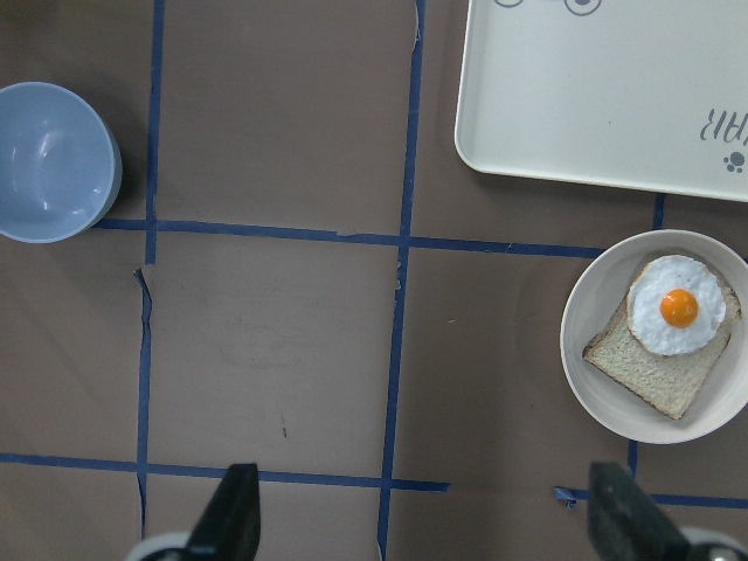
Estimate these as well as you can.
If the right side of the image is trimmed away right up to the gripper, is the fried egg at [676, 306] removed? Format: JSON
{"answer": "yes"}
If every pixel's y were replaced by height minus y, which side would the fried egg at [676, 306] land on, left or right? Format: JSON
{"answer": "right"}
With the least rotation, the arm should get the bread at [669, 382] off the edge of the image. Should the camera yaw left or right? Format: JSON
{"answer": "left"}
